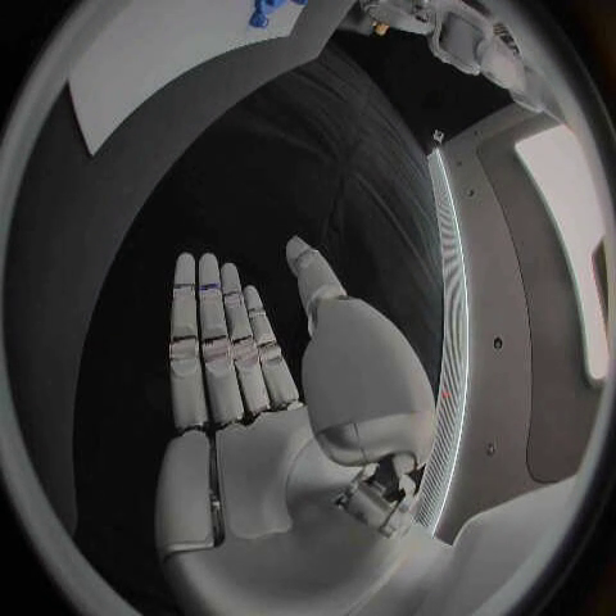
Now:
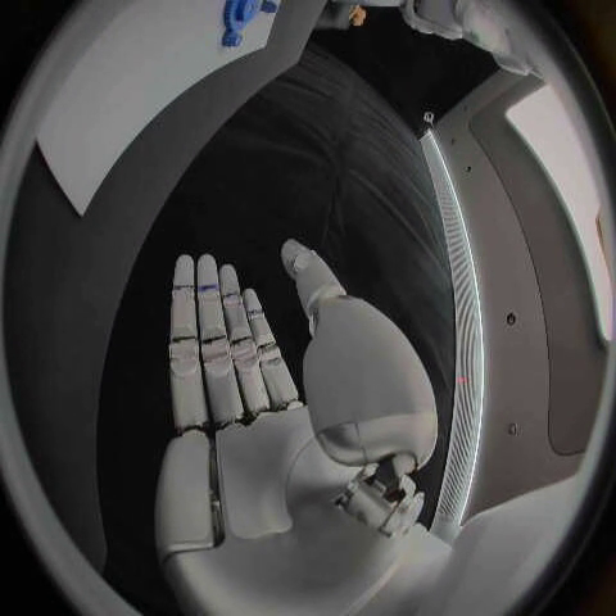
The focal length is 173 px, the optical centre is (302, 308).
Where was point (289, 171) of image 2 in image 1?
[295, 163]
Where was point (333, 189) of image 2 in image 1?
[336, 188]
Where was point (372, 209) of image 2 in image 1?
[373, 214]
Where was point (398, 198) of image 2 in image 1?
[399, 207]
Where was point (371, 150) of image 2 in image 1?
[377, 157]
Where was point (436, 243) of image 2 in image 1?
[431, 256]
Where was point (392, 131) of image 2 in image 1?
[399, 142]
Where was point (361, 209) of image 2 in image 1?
[361, 213]
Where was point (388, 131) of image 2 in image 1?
[395, 141]
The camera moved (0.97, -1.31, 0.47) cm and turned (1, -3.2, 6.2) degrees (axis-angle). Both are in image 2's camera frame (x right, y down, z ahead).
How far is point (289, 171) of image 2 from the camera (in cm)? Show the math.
In image 1: (295, 163)
Lens distortion: too large to triangulate
Estimated depth ≈ 69.6 cm
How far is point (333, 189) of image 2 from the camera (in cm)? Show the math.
In image 1: (336, 188)
Lens distortion: too large to triangulate
Estimated depth ≈ 79.8 cm
